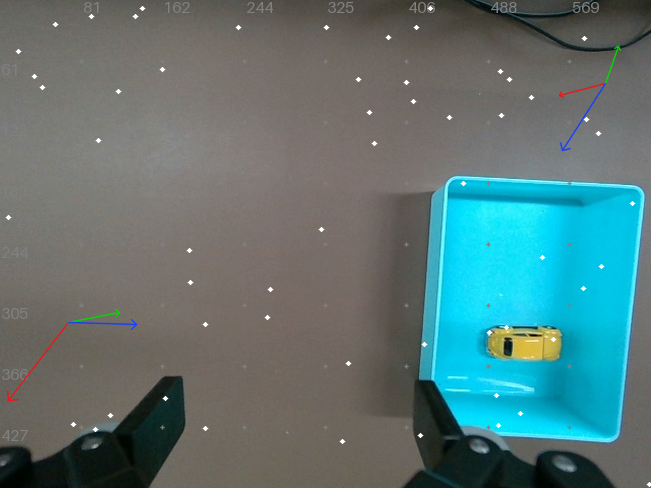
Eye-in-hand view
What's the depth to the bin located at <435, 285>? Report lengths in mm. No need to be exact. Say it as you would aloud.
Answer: four hundred eighty-nine millimetres
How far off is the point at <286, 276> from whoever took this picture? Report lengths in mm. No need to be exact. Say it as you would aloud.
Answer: five hundred eighty-one millimetres
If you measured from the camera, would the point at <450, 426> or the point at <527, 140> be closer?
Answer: the point at <450, 426>
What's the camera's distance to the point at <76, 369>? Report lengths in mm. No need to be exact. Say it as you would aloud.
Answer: five hundred ninety-three millimetres
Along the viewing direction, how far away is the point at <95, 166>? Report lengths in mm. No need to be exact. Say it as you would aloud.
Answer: five hundred seventy-five millimetres
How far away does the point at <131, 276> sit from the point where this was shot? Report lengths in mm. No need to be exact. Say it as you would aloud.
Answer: five hundred eighty-four millimetres
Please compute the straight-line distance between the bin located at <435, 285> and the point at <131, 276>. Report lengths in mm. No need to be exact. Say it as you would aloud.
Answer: four hundred thirty-seven millimetres
